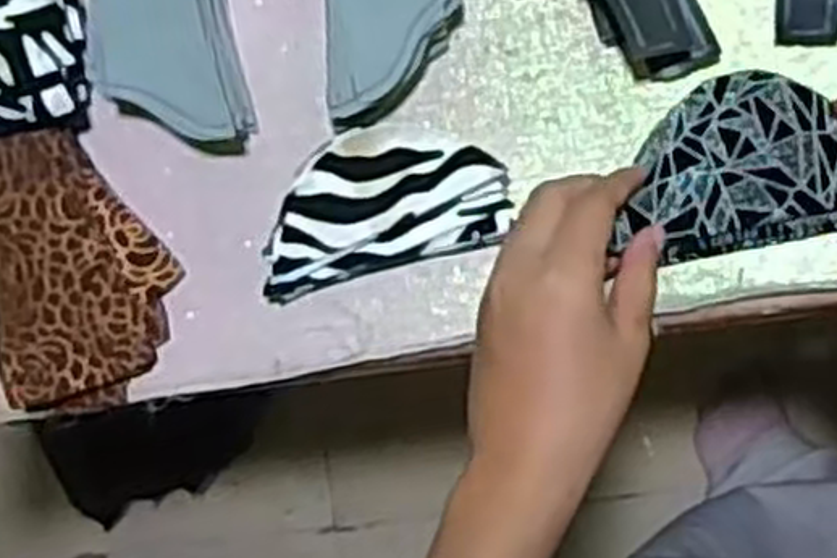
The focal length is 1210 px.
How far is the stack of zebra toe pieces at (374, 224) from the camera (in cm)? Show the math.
Endpoints: (266, 245), (511, 178)
Actual size ≈ 11.2 cm
Size in pixels = √((511 - 266)² + (245 - 178)²) = 254 px
Depth = focal length × actual size / size in pixels = 1210 × 11.2 / 254 = 53.4 cm
